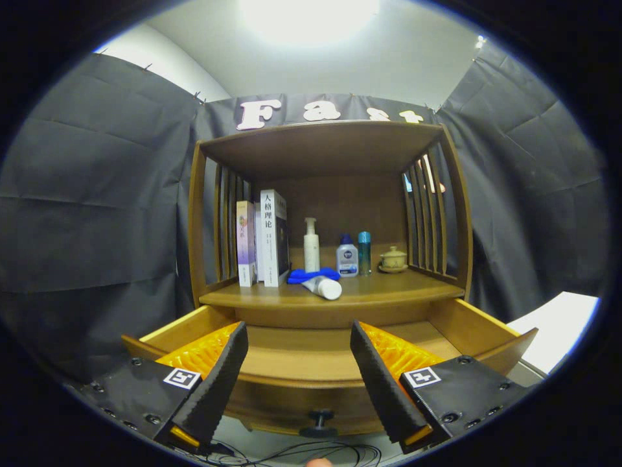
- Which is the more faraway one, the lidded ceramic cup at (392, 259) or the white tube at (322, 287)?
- The lidded ceramic cup, it's more distant.
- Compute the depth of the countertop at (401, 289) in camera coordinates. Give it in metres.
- I'd estimate 0.395 m.
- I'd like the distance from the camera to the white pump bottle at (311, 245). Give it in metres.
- Looks like 0.581 m.
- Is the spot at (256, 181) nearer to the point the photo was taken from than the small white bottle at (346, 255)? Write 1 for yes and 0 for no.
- 0
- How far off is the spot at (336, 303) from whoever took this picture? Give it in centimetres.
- Estimated at 34.5 cm.
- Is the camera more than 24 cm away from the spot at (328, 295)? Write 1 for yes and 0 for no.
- 1
